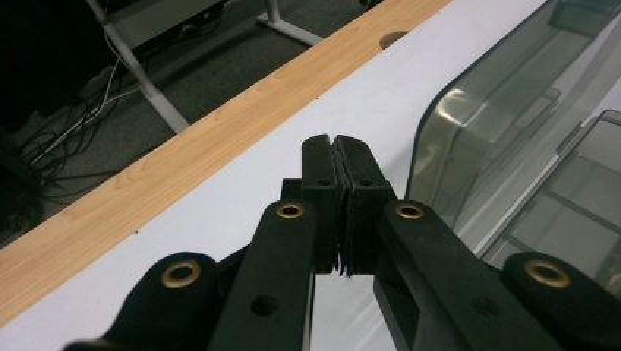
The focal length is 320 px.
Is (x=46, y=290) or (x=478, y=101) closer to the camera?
(x=478, y=101)

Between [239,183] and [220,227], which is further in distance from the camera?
[239,183]

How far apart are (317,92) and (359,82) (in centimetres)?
5.3

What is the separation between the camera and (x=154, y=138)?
1.338 meters

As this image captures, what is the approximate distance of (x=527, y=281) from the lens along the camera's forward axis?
0.186 feet

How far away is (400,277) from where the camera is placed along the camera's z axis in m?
0.073

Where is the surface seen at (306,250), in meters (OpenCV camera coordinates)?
(0.000, 0.015, 0.064)

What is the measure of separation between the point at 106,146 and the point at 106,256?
133.3 cm

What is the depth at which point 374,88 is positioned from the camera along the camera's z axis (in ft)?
1.024

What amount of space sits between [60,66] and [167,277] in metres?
1.943

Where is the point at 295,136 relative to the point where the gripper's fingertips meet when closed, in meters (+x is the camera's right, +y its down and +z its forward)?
(-0.023, -0.041, 0.176)

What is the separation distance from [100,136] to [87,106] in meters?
0.283

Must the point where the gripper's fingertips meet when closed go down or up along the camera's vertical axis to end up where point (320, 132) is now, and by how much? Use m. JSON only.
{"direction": "up", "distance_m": 0.045}

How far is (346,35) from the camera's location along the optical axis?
1.352 ft

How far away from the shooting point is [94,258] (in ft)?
0.871

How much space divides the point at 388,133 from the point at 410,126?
2.1 cm

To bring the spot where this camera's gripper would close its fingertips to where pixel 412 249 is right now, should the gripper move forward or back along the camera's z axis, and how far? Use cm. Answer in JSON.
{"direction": "back", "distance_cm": 4.9}

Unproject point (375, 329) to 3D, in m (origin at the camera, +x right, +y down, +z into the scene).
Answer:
(0.039, 0.091, 0.184)

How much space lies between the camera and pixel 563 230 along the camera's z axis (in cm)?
20.1

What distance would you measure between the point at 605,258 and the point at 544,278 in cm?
18.8

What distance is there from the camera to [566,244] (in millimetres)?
195

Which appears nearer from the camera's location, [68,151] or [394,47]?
[394,47]

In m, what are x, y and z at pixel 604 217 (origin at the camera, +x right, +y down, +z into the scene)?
(0.190, 0.027, 0.202)

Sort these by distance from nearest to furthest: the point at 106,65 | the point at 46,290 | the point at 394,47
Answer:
the point at 46,290 → the point at 394,47 → the point at 106,65

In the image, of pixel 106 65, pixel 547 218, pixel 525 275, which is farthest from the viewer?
pixel 106 65

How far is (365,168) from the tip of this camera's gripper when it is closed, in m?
0.022

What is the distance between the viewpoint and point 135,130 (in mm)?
1388
